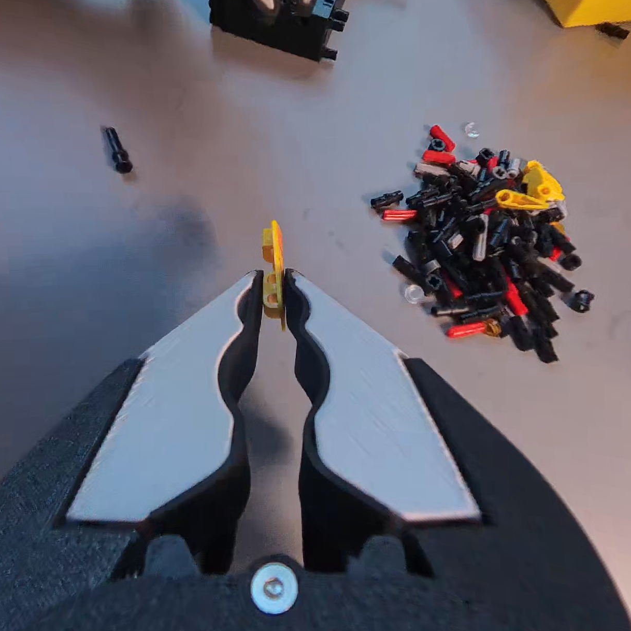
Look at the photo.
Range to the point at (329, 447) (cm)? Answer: approximately 7.5 cm
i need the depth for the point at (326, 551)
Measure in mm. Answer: approximately 149 mm
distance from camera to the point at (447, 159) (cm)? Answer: approximately 21.8 cm
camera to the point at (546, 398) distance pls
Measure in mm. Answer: approximately 186 mm
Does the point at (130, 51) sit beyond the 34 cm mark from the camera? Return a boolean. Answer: false
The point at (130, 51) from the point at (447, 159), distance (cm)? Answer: approximately 17.6 cm
